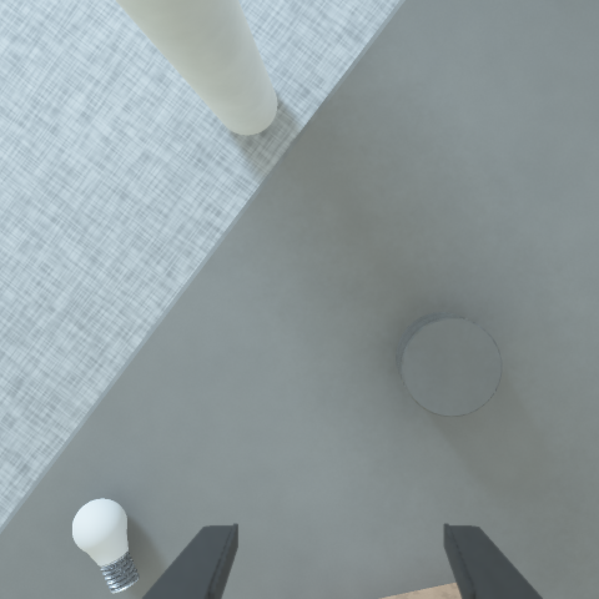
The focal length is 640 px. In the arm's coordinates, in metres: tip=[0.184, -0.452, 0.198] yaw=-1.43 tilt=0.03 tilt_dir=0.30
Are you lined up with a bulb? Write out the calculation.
Bulb: pixel (106, 542)
Where the gripper would land: (340, 389)
Offset right in the image ~ -0.087 m
Offset up in the image ~ -0.053 m
Image right, in the arm's axes = (cos(yaw), sin(yaw)) = (cos(-1.43), sin(-1.43)) = (0.140, -0.990)
Image up, in the arm's axes = (-sin(yaw), cos(yaw)) = (0.990, 0.140)
Move = offset right * image right + offset up * image up = -0.087 * (0.140, -0.990) + (-0.053) * (0.990, 0.140) = (-0.065, 0.079) m
Goal = tip + move = (0.184, -0.452) + (-0.065, 0.079) = (0.119, -0.373) m
Length of the move = sqrt((-0.065)**2 + 0.079**2) = 0.102 m
Lined up (within 0.02 m)? 0.102 >= 0.02, so no
